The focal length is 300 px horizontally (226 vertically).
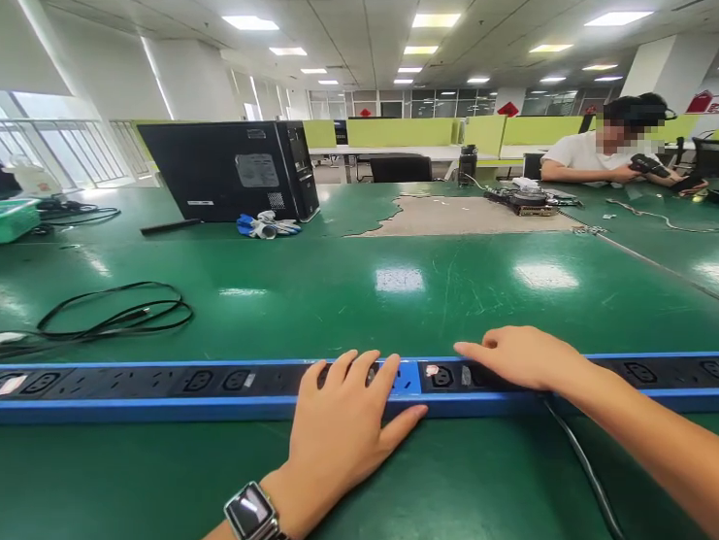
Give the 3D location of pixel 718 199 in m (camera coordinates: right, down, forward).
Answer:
(1.365, -0.356, 1.008)

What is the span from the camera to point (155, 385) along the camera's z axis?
0.353 metres

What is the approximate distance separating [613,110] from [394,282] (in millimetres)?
1598

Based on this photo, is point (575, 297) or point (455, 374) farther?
point (575, 297)

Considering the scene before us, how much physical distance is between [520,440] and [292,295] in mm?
415

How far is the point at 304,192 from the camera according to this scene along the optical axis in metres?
0.934

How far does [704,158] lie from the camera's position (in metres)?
1.746

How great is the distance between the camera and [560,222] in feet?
2.776

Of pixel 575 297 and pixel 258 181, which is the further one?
pixel 258 181

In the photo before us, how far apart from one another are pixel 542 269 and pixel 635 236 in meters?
0.402

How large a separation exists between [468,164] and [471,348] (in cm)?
129.8

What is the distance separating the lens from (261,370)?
35.7 centimetres

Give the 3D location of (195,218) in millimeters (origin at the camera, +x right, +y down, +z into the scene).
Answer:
(-538, -231, 1055)

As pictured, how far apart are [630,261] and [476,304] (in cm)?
41.0

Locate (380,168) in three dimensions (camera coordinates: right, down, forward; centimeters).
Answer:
(14.1, -88.8, 194.0)

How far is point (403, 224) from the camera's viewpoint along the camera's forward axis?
909 mm

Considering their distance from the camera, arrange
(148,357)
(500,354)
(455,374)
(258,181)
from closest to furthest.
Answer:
(500,354) < (455,374) < (148,357) < (258,181)

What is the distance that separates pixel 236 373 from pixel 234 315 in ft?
0.645

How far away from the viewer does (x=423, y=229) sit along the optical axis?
0.857 metres

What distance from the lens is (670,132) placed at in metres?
3.440

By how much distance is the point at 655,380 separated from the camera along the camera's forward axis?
301 mm

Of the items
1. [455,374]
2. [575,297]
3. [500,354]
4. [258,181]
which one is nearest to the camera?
[500,354]
